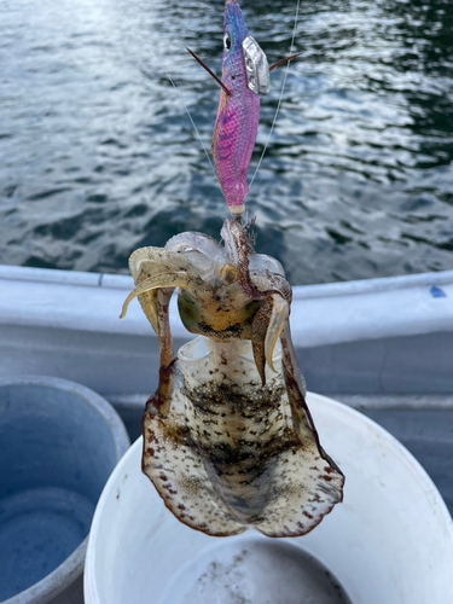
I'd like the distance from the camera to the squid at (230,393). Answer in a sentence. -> I'd estimate 0.291 metres.
